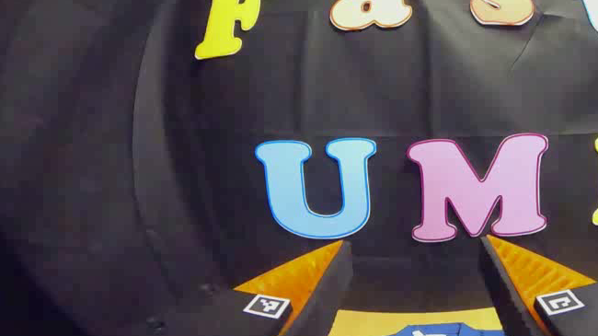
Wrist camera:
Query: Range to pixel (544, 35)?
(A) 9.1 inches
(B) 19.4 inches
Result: (B) 19.4 inches
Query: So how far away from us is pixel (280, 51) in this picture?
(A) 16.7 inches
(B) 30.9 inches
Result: (B) 30.9 inches
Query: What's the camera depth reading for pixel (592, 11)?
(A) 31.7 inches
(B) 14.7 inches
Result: (B) 14.7 inches
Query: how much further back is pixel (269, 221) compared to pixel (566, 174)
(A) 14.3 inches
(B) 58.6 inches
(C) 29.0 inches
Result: (A) 14.3 inches
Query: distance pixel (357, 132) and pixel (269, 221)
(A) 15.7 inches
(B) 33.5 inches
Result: (A) 15.7 inches
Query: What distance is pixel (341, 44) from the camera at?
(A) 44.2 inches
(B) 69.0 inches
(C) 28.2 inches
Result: (C) 28.2 inches
